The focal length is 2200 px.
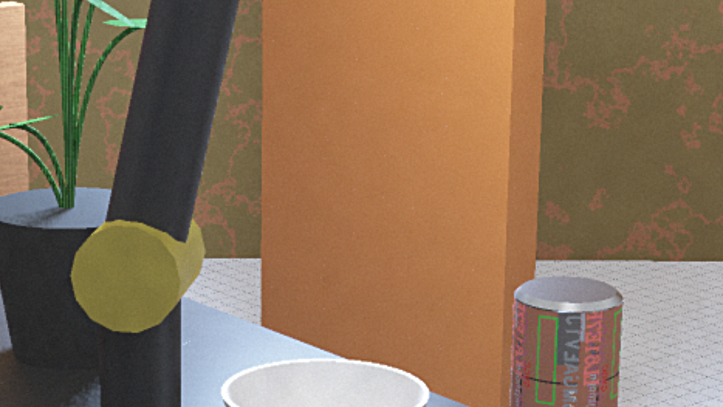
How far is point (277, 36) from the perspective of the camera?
9.393ft

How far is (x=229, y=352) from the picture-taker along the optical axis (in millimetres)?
1599

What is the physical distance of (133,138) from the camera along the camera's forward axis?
1.107 meters

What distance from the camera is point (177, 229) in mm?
1120

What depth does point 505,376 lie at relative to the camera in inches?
103.62

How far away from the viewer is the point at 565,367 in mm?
1312

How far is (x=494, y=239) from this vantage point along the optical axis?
260.1 cm

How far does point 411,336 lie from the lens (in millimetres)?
2744

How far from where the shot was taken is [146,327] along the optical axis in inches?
43.91
